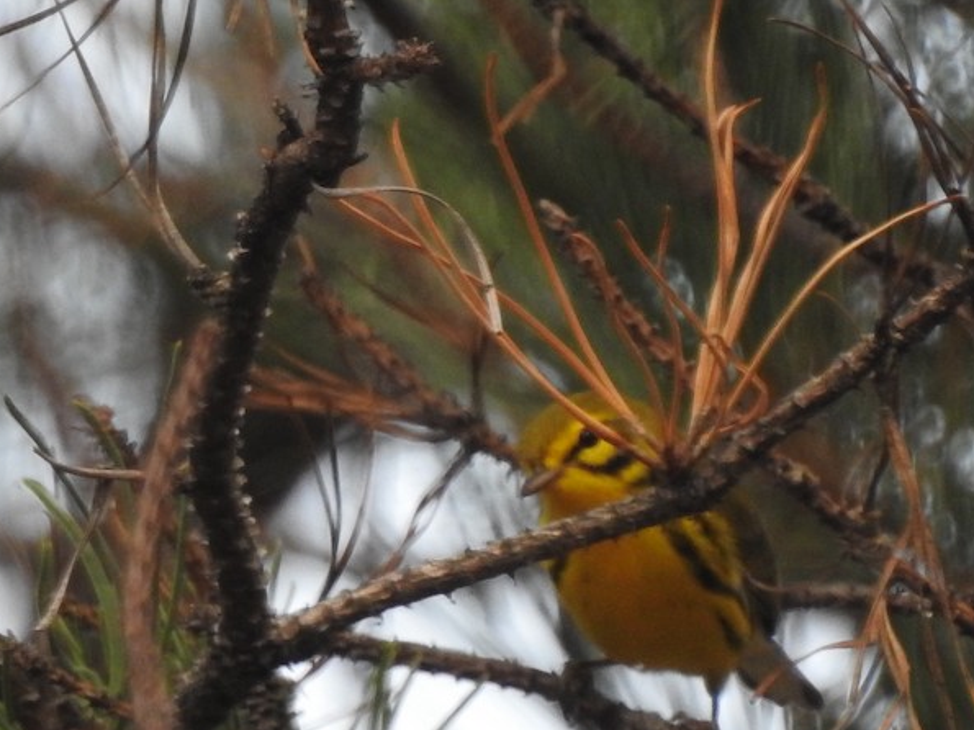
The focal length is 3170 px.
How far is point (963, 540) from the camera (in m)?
0.75
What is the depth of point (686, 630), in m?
0.82
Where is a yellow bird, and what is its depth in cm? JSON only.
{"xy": [657, 565], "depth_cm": 80.7}
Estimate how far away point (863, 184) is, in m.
0.72
